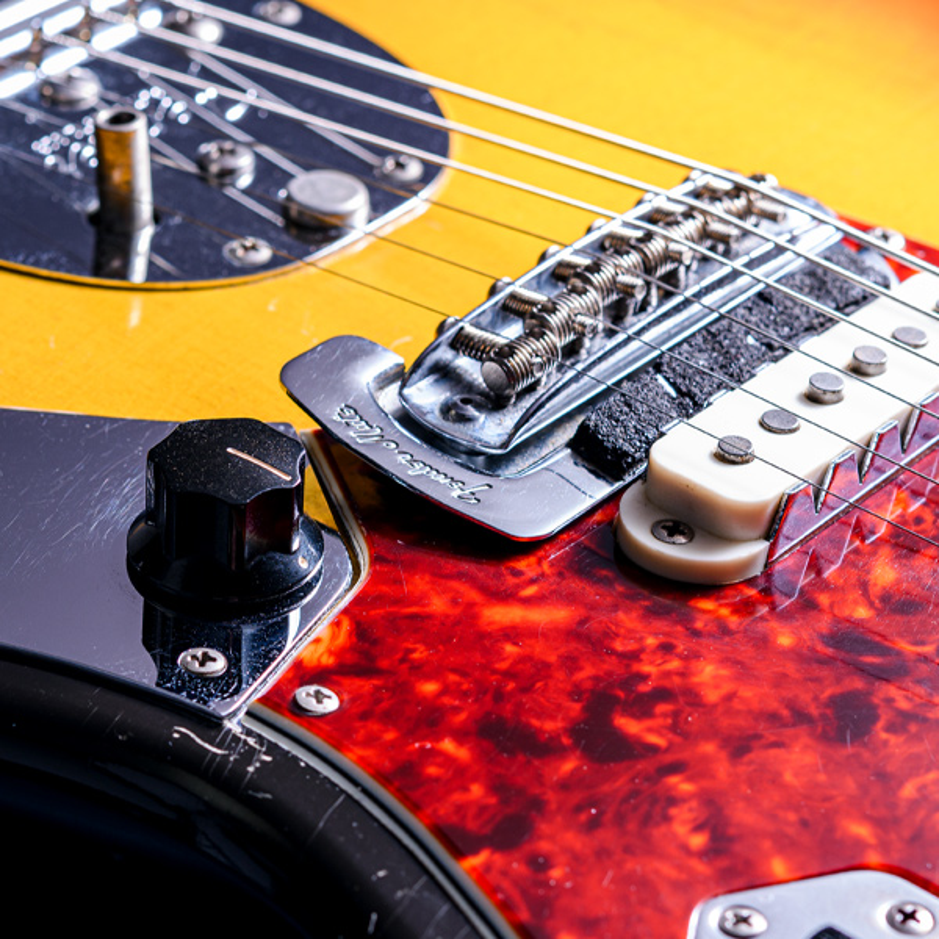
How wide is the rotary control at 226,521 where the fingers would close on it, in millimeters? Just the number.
24
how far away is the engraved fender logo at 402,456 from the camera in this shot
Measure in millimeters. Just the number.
287
